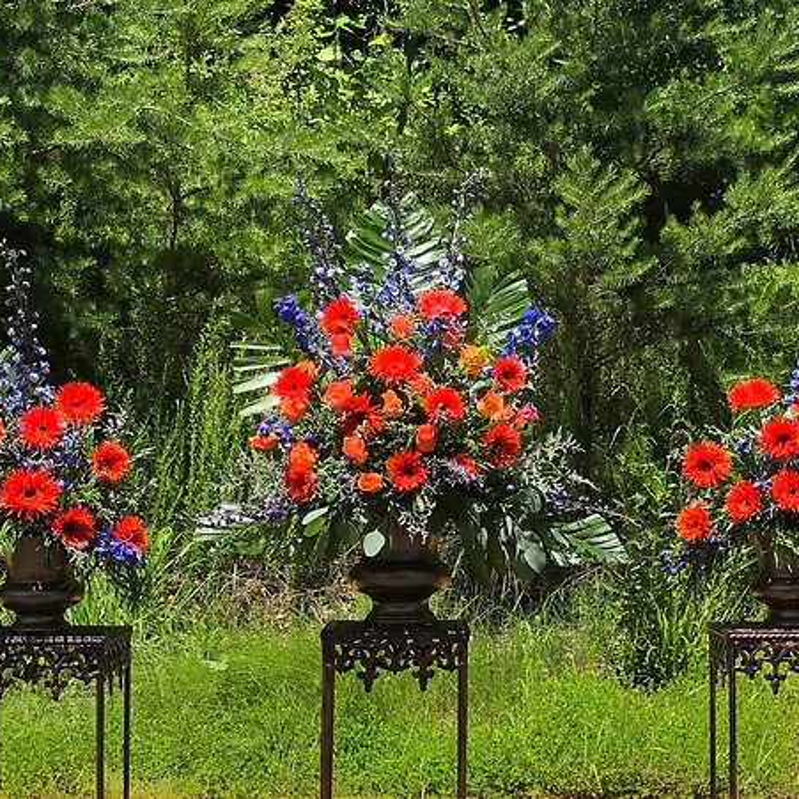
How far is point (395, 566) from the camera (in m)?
3.467
